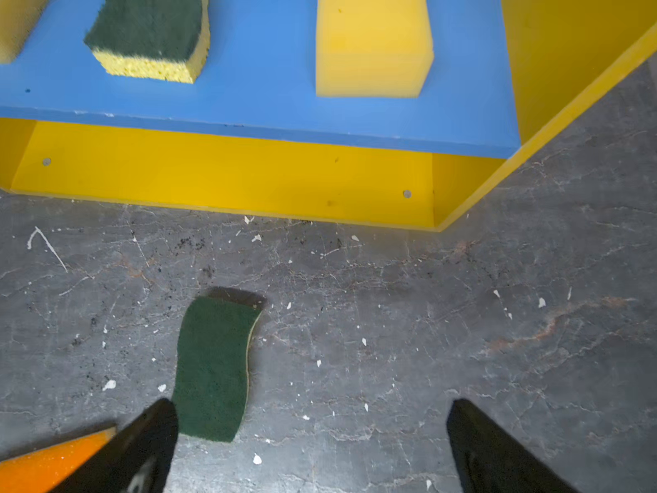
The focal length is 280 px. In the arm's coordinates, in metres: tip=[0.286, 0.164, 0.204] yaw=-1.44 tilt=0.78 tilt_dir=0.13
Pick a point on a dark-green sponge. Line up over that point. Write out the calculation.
Dark-green sponge: pixel (210, 391)
Where the gripper would land: (311, 369)
Gap right in the picture ≈ -0.090 m
Gap up in the picture ≈ -0.015 m
Picture right, in the arm's axes = (cos(yaw), sin(yaw)) = (cos(-1.44), sin(-1.44)) = (0.130, -0.991)
Picture up, in the arm's axes = (-sin(yaw), cos(yaw)) = (0.991, 0.130)
Move = gap right × picture right + gap up × picture up = -0.090 × (0.130, -0.991) + (-0.015) × (0.991, 0.130) = (-0.027, 0.087) m
Goal = tip + move = (0.286, 0.164) + (-0.027, 0.087) = (0.259, 0.251) m
Distance to move = √((-0.027)² + 0.087²) = 0.091 m
Lined up before the move (within 0.02 m)? 0.091 ≥ 0.02, so no
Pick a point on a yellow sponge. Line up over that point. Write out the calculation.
Yellow sponge: pixel (374, 49)
Where the gripper would land: (311, 369)
Gap right in the picture ≈ 0.040 m
Gap up in the picture ≈ 0.180 m
Picture right, in the arm's axes = (cos(yaw), sin(yaw)) = (cos(-1.44), sin(-1.44)) = (0.130, -0.991)
Picture up, in the arm's axes = (-sin(yaw), cos(yaw)) = (0.991, 0.130)
Move = gap right × picture right + gap up × picture up = 0.040 × (0.130, -0.991) + 0.180 × (0.991, 0.130) = (0.184, -0.016) m
Goal = tip + move = (0.286, 0.164) + (0.184, -0.016) = (0.470, 0.148) m
Distance to move = √(0.184² + (-0.016)²) = 0.185 m
Lined up before the move (within 0.02 m)? 0.185 ≥ 0.02, so no
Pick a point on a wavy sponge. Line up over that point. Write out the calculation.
Wavy sponge: pixel (146, 38)
Where the gripper would land: (311, 369)
Gap right in the picture ≈ -0.105 m
Gap up in the picture ≈ 0.198 m
Picture right, in the arm's axes = (cos(yaw), sin(yaw)) = (cos(-1.44), sin(-1.44)) = (0.130, -0.991)
Picture up, in the arm's axes = (-sin(yaw), cos(yaw)) = (0.991, 0.130)
Move = gap right × picture right + gap up × picture up = -0.105 × (0.130, -0.991) + 0.198 × (0.991, 0.130) = (0.183, 0.130) m
Goal = tip + move = (0.286, 0.164) + (0.183, 0.130) = (0.469, 0.294) m
Distance to move = √(0.183² + 0.130²) = 0.224 m
Lined up before the move (within 0.02 m)? 0.224 ≥ 0.02, so no
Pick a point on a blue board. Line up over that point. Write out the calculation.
Blue board: pixel (252, 96)
Where the gripper would land: (311, 369)
Gap right in the picture ≈ -0.040 m
Gap up in the picture ≈ 0.176 m
Picture right, in the arm's axes = (cos(yaw), sin(yaw)) = (cos(-1.44), sin(-1.44)) = (0.130, -0.991)
Picture up, in the arm's axes = (-sin(yaw), cos(yaw)) = (0.991, 0.130)
Move = gap right × picture right + gap up × picture up = -0.040 × (0.130, -0.991) + 0.176 × (0.991, 0.130) = (0.169, 0.063) m
Goal = tip + move = (0.286, 0.164) + (0.169, 0.063) = (0.455, 0.227) m
Distance to move = √(0.169² + 0.063²) = 0.180 m
Lined up before the move (within 0.02 m)? 0.180 ≥ 0.02, so no
